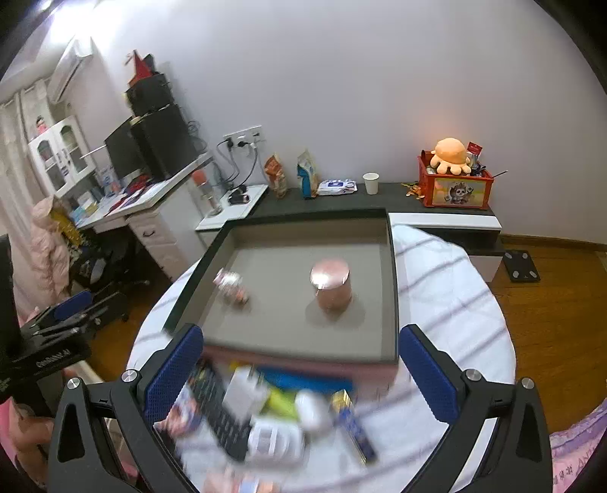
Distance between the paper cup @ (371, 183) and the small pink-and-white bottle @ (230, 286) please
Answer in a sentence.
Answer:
Measured in 3D, the distance from the paper cup @ (371, 183) to the small pink-and-white bottle @ (230, 286) is 36.2 inches.
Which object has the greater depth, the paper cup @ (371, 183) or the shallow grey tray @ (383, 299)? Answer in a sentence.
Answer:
Ranking the paper cup @ (371, 183) and the shallow grey tray @ (383, 299) by depth, the farther comes out as the paper cup.
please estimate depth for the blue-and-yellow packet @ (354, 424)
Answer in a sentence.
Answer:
The distance from the camera to the blue-and-yellow packet @ (354, 424) is 6.9 inches.
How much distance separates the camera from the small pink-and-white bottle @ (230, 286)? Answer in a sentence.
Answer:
In this image, the depth of the small pink-and-white bottle @ (230, 286) is roughly 12.3 inches.
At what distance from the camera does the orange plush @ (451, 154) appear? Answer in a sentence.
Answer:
The distance between the lens and the orange plush @ (451, 154) is 29.1 inches.
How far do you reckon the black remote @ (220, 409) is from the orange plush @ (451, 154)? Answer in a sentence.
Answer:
The distance from the black remote @ (220, 409) to the orange plush @ (451, 154) is 42.2 inches.
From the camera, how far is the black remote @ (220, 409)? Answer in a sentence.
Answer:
The range from the camera to the black remote @ (220, 409) is 8.5 inches.
